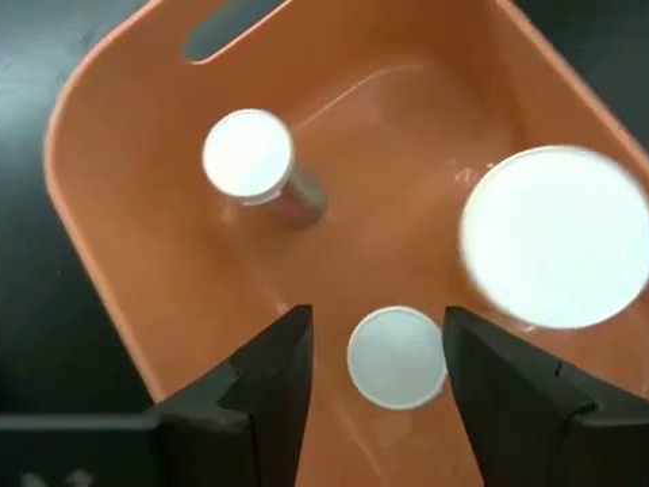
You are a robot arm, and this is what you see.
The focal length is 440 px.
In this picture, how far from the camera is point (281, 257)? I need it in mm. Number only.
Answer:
193
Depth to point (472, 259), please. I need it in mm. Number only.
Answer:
114
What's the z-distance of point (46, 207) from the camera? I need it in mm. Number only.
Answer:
229
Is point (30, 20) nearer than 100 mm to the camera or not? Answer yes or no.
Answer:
no
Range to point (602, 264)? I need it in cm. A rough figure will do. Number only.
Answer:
11
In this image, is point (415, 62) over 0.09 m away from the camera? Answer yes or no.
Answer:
yes
